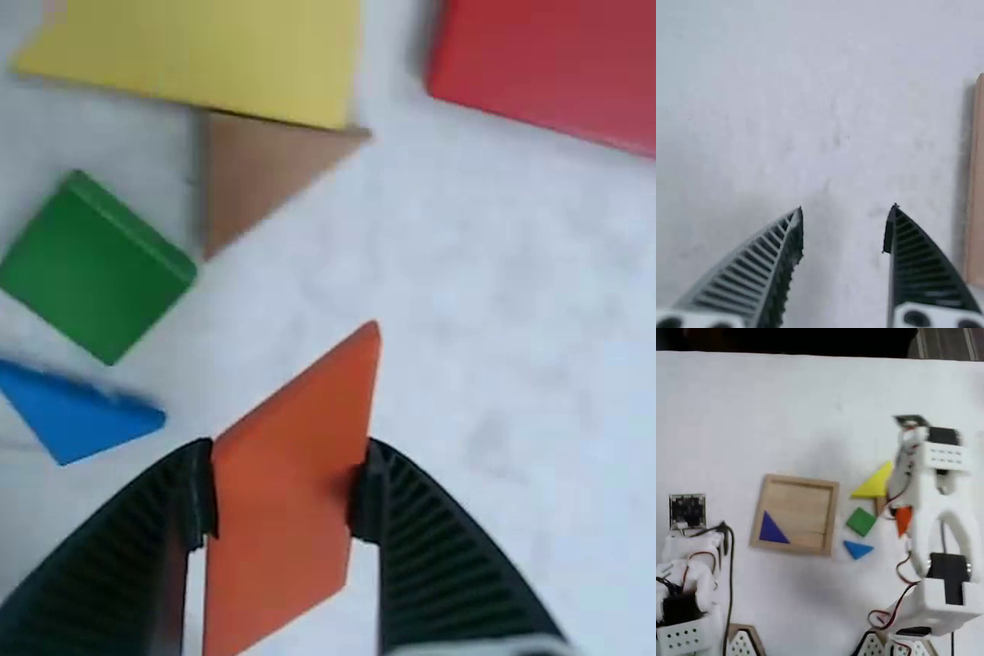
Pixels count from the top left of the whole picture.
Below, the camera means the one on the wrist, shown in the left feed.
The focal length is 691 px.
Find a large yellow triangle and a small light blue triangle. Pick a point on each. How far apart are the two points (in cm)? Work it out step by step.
Large yellow triangle: at (211, 55), depth ≈ 13.9 cm
Small light blue triangle: at (72, 407), depth ≈ 18.5 cm
Gap across the image ≈ 8.5 cm
Depth gap = 18.5 - 13.9 = 4.6 cm
Total distance = √(gap across the image² + depth gap²) = √(8.5² + 4.6²) = 9.7 cm
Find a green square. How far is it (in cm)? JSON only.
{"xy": [90, 266], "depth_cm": 16.2}
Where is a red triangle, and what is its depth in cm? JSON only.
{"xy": [577, 67], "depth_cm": 13.4}
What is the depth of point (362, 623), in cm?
23.3
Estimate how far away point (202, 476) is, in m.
0.121
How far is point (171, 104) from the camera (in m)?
0.151
